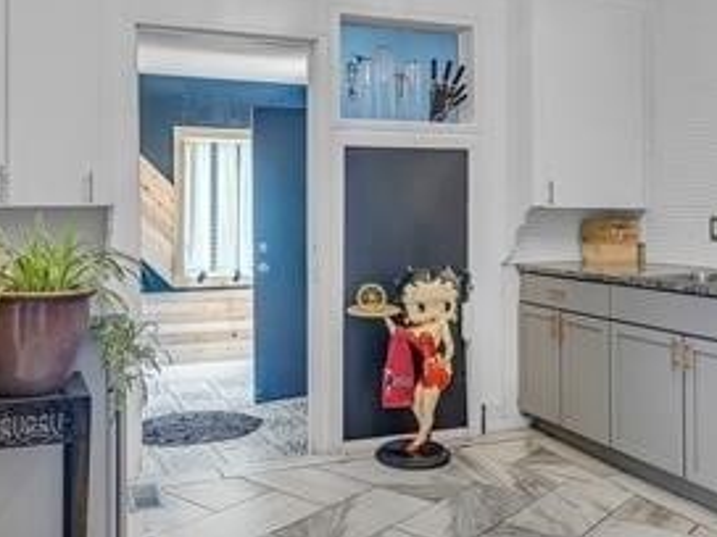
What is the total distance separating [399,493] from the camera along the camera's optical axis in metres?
3.66

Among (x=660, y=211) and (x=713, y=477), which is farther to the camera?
(x=660, y=211)

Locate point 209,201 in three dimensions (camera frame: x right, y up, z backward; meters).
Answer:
(-1.34, 0.63, -7.70)

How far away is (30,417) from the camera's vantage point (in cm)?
213

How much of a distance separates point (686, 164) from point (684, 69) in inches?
19.7

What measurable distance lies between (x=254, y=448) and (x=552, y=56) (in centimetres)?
255

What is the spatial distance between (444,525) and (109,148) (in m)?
2.02

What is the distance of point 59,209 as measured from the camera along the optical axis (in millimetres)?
3595

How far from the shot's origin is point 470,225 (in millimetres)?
4447

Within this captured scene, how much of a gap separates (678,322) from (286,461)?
1957 mm

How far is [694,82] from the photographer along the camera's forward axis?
13.6 ft

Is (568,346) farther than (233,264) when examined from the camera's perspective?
No

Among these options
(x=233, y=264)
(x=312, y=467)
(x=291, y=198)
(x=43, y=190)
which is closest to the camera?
(x=43, y=190)

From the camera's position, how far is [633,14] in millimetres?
4384

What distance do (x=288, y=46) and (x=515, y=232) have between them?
60.6 inches

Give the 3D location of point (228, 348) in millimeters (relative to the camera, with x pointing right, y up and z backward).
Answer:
(-1065, -654, -7069)

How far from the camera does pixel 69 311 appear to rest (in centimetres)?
212

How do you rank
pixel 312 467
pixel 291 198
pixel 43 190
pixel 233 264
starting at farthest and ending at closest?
pixel 233 264 > pixel 291 198 > pixel 312 467 > pixel 43 190

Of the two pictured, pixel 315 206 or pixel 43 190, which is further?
pixel 315 206

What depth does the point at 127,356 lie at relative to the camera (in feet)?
7.91

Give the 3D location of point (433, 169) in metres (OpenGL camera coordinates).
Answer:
(0.41, 0.53, -4.35)

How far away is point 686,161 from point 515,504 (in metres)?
2.01

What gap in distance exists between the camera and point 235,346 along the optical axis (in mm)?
7115
